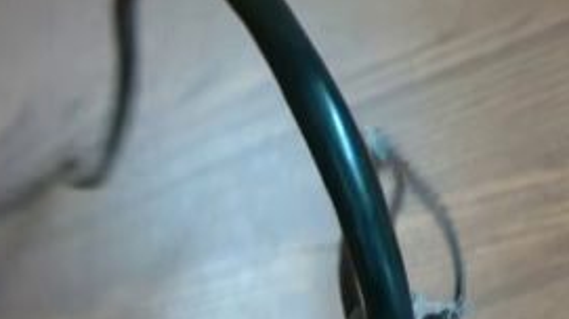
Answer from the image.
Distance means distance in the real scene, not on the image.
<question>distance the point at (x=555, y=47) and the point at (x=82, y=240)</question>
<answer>~37.7 cm</answer>
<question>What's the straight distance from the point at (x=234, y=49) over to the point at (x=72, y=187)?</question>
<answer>~13.3 cm</answer>
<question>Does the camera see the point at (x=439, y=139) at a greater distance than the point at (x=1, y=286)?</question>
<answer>yes</answer>
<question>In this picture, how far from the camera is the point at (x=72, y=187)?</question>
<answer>~44.1 cm</answer>
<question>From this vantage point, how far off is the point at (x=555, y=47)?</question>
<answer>~52.9 cm</answer>
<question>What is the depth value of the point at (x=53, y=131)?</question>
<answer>~44.4 cm</answer>
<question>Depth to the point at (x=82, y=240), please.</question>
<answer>~43.7 cm</answer>
